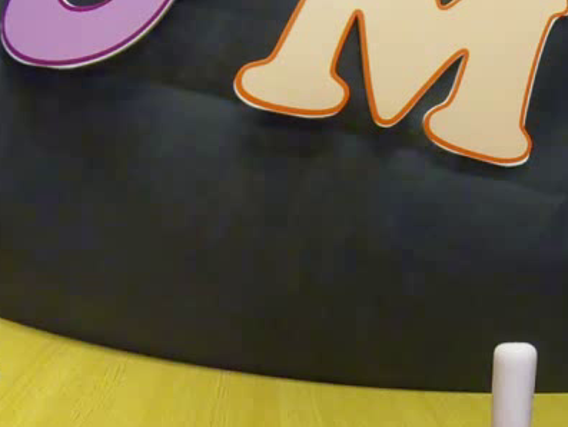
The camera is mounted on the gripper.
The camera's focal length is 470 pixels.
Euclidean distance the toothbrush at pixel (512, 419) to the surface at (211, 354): 18 inches
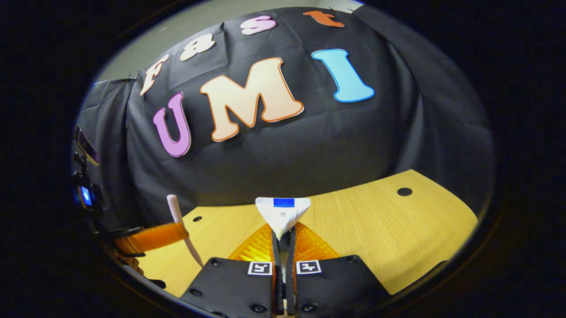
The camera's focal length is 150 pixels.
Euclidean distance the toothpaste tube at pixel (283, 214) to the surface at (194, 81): 30 inches
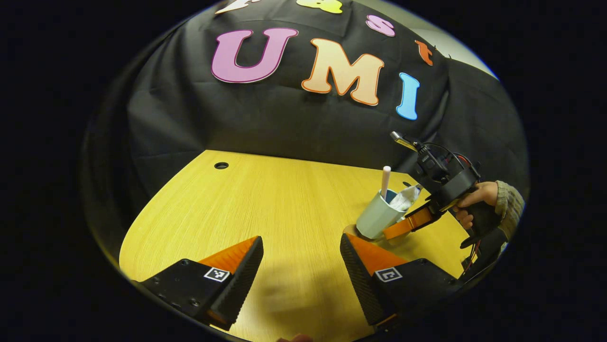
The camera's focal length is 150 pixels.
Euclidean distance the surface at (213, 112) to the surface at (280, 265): 24 inches
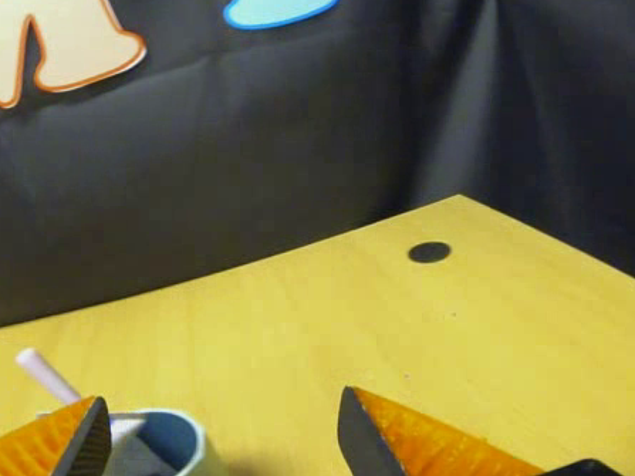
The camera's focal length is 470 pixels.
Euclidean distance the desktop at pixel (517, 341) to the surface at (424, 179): 17 inches
